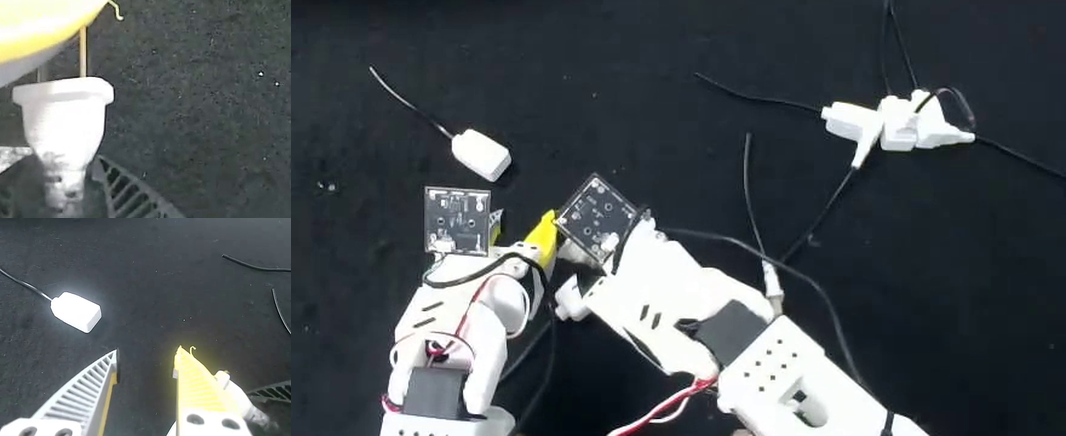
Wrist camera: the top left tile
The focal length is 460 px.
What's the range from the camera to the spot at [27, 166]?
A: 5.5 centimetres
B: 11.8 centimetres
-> B
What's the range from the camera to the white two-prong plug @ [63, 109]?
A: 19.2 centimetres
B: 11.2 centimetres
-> B
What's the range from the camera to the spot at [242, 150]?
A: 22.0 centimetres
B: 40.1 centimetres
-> A
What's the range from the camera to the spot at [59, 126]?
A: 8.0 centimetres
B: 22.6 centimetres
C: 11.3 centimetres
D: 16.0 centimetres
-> C
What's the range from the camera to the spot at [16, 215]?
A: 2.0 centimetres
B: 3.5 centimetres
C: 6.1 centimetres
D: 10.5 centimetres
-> D
